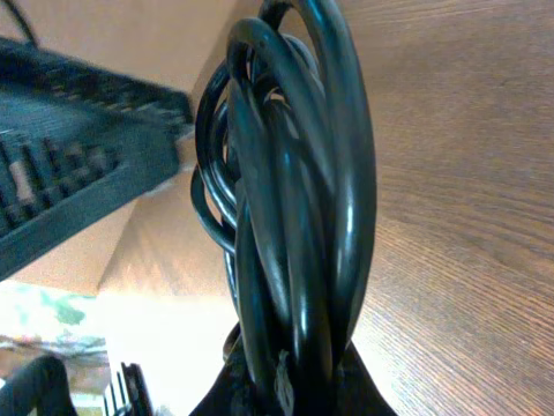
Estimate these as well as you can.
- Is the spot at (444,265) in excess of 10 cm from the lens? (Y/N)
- Y.
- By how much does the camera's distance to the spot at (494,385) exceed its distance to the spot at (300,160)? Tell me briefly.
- It's 10.0 cm farther away.
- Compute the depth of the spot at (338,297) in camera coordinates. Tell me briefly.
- 7.2 cm from the camera.
